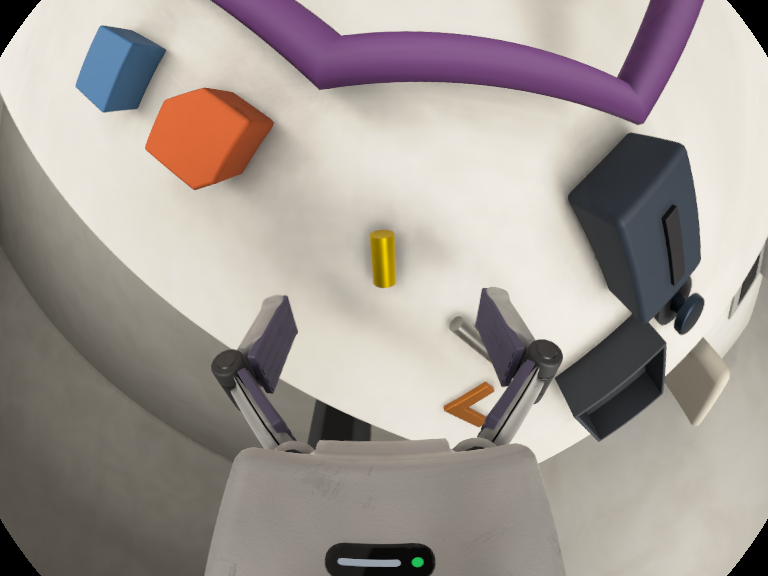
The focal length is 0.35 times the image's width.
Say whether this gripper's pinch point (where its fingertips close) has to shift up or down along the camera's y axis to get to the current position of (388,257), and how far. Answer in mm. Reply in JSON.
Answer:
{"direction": "up", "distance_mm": 30}

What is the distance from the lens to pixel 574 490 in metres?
1.038

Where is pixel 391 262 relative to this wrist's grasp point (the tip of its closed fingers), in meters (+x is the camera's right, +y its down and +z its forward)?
(0.004, -0.028, 0.035)

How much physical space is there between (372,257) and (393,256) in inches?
0.53

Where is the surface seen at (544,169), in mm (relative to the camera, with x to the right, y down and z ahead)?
(108, -80, 147)

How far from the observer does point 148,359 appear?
156.4 centimetres

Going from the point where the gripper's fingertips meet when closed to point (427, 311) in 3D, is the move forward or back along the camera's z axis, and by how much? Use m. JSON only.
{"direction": "forward", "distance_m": 0.072}

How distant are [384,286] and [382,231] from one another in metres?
0.036

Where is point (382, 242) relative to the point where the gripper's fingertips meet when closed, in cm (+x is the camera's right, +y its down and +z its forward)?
(-0.1, -3.9, 2.5)

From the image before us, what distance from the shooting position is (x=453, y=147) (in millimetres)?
144

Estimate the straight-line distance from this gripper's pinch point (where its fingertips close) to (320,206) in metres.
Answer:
0.081

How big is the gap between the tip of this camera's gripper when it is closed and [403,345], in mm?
101

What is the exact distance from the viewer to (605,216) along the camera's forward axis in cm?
11.7

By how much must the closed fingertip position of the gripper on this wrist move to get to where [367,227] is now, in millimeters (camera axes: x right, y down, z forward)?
(-11, -51, 37)

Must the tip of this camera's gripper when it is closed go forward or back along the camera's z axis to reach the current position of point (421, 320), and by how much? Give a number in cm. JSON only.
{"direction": "forward", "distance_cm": 7.7}

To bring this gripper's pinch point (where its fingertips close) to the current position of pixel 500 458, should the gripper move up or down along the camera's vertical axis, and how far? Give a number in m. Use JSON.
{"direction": "down", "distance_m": 0.025}

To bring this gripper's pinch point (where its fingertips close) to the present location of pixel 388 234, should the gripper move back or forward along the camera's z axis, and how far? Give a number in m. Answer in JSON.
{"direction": "forward", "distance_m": 0.029}

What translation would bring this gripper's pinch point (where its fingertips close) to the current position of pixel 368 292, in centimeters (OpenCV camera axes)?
(-1.2, -0.8, 6.3)

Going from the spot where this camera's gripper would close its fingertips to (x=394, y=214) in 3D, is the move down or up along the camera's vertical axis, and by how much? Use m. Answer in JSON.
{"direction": "up", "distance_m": 0.058}

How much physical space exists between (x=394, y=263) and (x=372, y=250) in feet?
0.056
